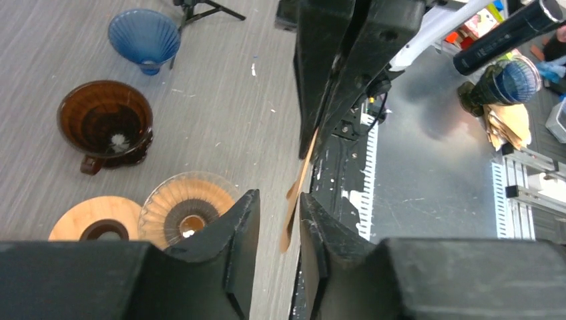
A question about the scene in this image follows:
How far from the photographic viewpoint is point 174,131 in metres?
0.468

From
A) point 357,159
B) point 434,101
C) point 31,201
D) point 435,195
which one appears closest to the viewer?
point 31,201

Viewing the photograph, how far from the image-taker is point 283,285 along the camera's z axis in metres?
0.458

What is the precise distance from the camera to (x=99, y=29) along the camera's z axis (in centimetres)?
47.2

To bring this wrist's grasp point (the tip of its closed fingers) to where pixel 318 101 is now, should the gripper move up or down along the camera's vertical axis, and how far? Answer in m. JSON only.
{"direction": "up", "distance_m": 0.054}

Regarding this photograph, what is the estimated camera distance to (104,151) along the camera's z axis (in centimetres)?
39.3

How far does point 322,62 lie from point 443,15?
34.0 centimetres

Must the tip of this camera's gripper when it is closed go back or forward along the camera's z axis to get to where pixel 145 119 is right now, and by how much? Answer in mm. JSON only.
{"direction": "forward", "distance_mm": 241}

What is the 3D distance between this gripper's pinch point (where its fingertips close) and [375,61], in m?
0.083

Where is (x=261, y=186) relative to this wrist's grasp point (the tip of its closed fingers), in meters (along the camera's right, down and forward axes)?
(-0.034, 0.024, 0.343)

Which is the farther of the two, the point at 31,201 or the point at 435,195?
the point at 435,195

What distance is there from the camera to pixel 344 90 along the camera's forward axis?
0.160m

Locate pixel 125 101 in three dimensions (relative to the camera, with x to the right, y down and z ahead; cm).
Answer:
(-21.8, -8.4, 39.9)

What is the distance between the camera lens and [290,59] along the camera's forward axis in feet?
1.934

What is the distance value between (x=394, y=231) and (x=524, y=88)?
45.6 centimetres

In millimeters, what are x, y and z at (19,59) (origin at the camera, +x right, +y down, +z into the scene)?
(-386, -150, 419)

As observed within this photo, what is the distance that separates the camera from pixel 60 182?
0.394m

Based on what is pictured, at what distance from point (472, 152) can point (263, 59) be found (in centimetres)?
54.5

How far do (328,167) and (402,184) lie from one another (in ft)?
0.567

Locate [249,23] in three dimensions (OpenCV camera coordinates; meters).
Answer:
(-0.066, -0.280, 0.580)

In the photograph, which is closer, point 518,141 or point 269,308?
point 269,308

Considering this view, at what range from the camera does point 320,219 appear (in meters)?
0.101

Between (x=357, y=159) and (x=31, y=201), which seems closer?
(x=31, y=201)

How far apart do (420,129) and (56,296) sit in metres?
0.719

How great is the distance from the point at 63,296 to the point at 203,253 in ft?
0.131

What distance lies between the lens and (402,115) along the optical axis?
65.0 centimetres

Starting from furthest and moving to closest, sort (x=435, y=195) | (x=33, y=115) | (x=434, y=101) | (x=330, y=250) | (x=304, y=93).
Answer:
(x=434, y=101) > (x=435, y=195) > (x=33, y=115) > (x=304, y=93) > (x=330, y=250)
